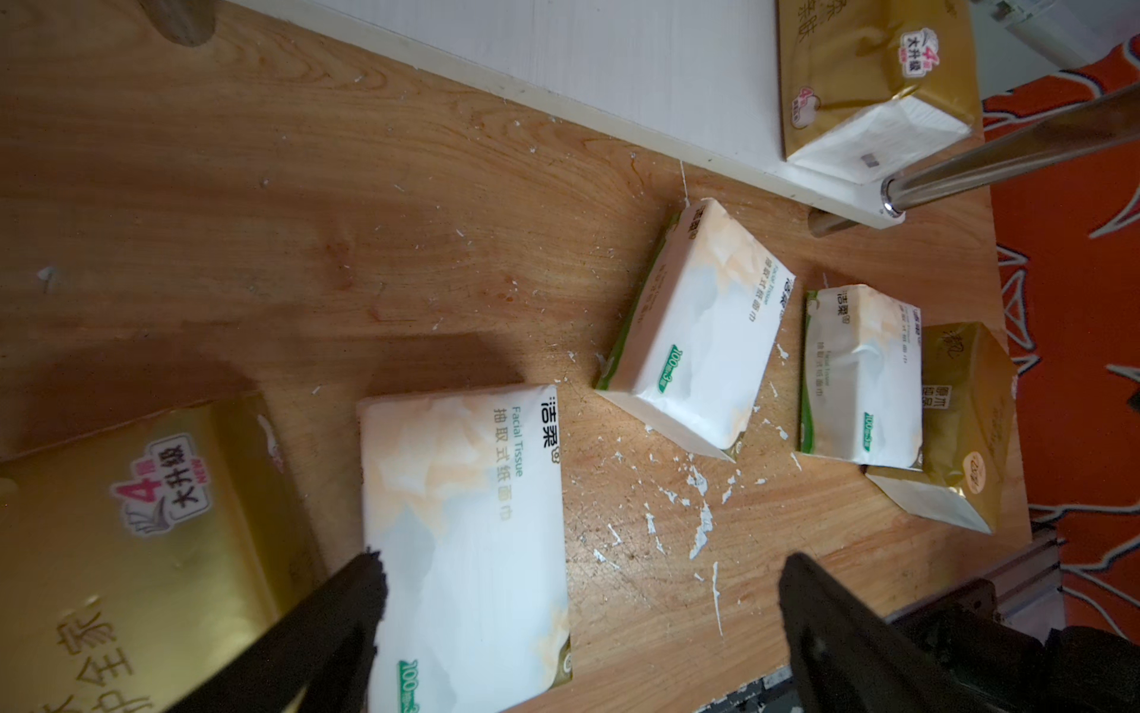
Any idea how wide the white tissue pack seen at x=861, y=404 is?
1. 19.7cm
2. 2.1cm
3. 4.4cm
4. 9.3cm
4
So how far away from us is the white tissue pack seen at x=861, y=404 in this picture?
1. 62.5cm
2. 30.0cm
2
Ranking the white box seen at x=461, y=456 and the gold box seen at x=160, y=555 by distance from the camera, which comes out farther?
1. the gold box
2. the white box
2
